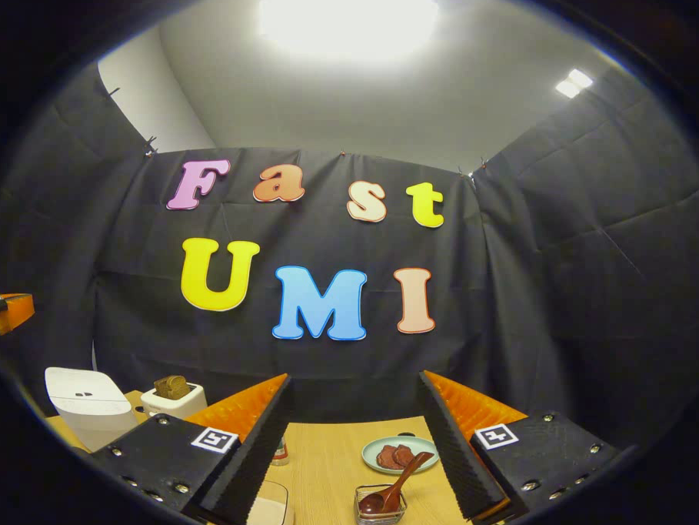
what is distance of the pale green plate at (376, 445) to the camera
~50.9 centimetres

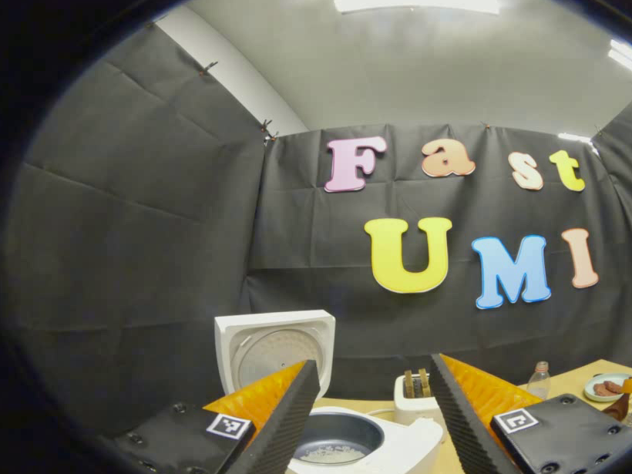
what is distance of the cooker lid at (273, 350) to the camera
~41.4 centimetres

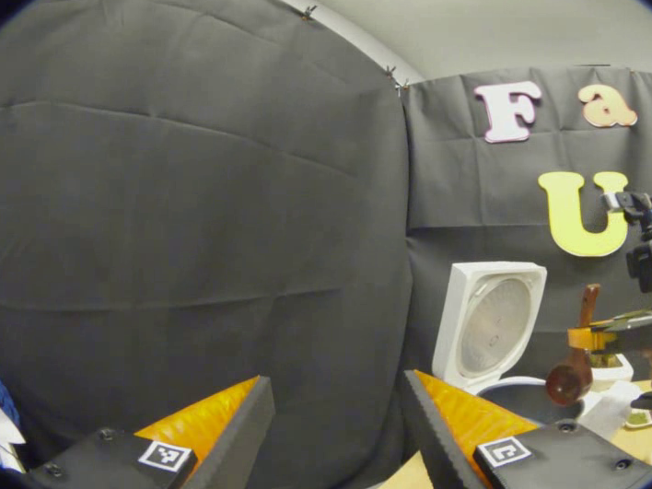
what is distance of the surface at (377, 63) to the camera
~117.2 centimetres

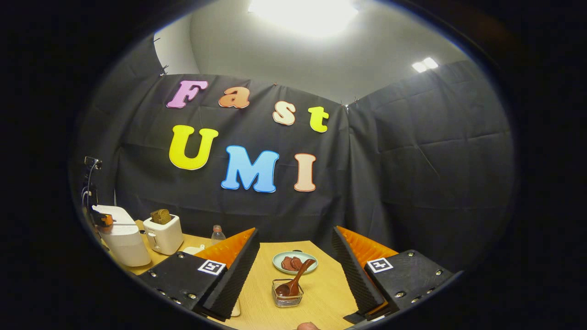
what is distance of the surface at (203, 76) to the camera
~82.9 centimetres

